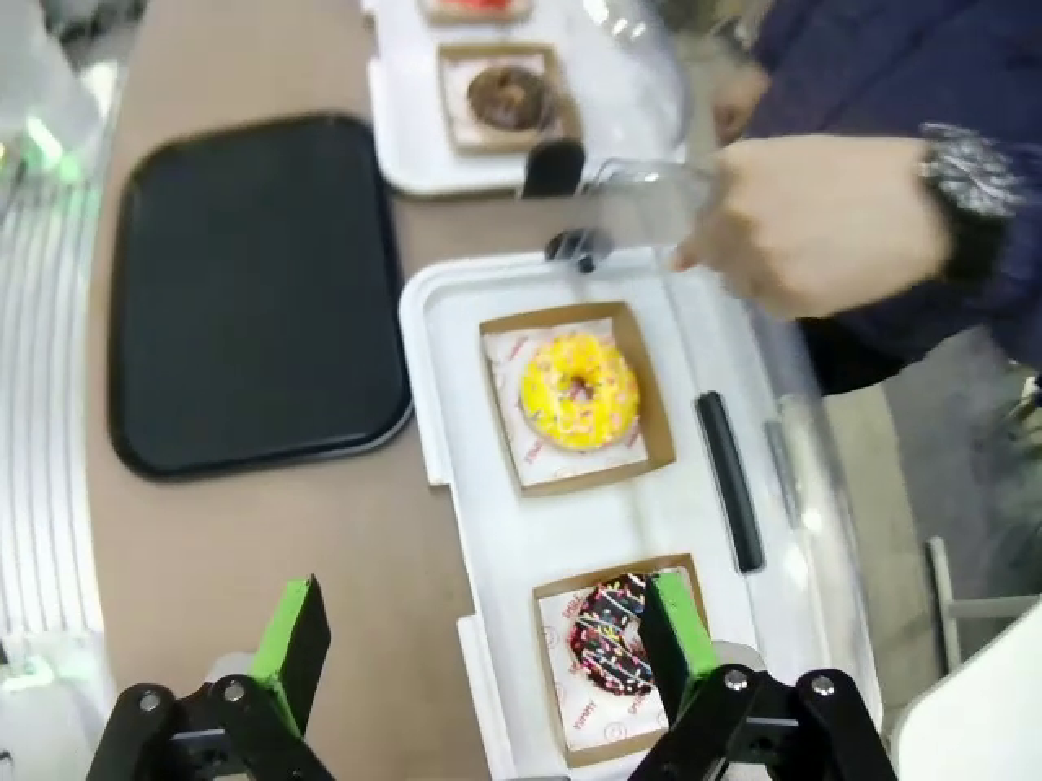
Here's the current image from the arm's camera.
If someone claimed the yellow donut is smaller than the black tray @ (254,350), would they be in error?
no
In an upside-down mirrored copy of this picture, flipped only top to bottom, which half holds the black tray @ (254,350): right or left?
left
